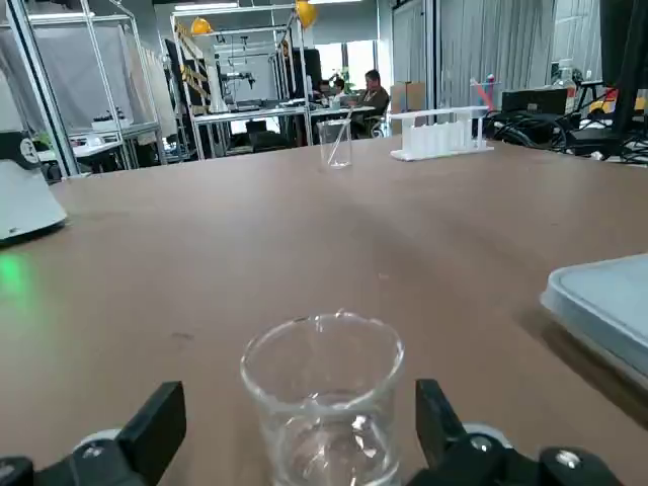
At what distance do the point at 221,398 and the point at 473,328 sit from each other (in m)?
0.169

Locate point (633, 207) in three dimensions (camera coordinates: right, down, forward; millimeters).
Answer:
(368, -45, 465)

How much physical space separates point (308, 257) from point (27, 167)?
46.0cm

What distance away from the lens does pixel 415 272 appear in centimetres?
35.5

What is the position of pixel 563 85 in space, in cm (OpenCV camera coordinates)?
(76.2, -50.9, 124.3)

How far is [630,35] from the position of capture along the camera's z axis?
0.929m

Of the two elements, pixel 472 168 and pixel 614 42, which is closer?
pixel 472 168

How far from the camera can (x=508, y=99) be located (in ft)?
3.806

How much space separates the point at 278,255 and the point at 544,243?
0.893 ft

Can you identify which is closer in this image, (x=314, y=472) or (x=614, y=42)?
(x=314, y=472)

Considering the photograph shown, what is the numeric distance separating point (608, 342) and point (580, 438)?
5.3cm

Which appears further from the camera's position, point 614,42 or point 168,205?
point 614,42

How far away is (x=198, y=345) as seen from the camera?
27.9 cm

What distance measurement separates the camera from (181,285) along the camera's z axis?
377 mm

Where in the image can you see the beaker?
(325,406)

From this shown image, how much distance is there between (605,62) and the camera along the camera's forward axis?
1.111m

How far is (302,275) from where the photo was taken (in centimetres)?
37.2

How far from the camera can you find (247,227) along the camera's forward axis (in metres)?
0.528
